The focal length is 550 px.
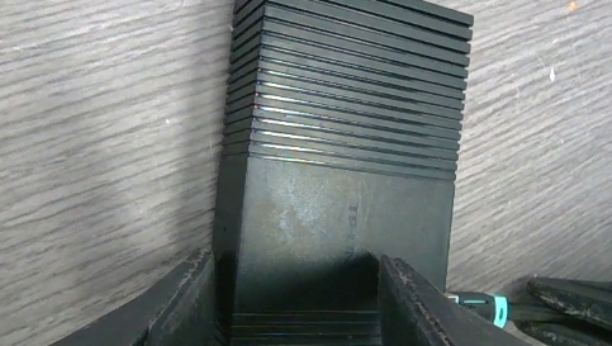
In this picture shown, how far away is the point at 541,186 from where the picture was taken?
0.209m

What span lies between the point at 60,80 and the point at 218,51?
0.043 metres

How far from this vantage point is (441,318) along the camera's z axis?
3.74 inches

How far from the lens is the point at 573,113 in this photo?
0.217 metres

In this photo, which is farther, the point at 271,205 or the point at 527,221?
the point at 527,221

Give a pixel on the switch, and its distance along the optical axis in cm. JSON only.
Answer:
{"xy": [340, 150], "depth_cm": 14.5}

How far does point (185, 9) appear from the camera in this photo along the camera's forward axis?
0.156 m

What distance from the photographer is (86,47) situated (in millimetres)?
146

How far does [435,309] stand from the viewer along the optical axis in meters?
0.100

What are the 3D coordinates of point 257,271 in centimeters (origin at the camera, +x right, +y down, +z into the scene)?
(-1.2, 2.5, 13.6)

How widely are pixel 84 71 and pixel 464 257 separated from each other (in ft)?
0.450

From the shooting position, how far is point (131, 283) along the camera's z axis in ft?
0.486

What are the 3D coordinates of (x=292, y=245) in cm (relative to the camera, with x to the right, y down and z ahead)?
(-0.4, 1.9, 14.0)

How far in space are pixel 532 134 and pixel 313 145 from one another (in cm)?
10.7

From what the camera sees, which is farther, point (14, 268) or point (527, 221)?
point (527, 221)

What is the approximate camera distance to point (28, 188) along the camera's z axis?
0.456 feet

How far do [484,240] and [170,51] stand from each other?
0.413 feet
